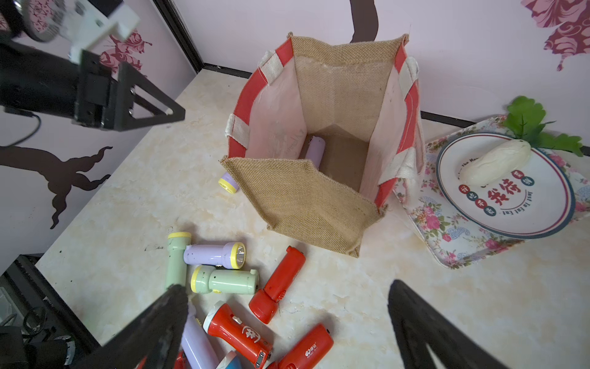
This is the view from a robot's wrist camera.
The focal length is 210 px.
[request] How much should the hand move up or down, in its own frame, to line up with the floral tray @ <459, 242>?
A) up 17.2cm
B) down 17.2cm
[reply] B
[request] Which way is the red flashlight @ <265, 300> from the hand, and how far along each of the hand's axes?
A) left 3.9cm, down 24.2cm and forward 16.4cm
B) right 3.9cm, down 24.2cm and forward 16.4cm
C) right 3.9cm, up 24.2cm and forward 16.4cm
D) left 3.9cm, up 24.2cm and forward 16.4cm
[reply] A
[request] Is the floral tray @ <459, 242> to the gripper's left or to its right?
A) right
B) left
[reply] A
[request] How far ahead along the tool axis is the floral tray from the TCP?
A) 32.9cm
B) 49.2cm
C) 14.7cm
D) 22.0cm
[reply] D
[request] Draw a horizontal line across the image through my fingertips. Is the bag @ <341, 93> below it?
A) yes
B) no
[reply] B
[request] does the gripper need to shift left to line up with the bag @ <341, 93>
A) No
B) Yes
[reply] A
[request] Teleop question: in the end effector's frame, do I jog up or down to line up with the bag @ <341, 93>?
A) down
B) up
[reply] B
